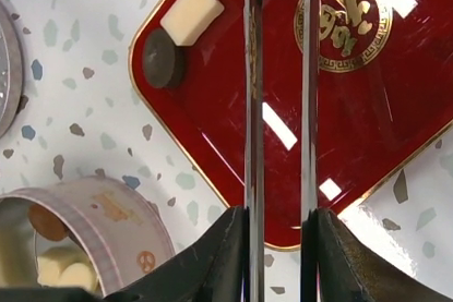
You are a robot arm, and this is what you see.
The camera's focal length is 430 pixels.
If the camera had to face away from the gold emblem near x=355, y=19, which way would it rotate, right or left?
left
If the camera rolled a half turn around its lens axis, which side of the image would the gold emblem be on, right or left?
left
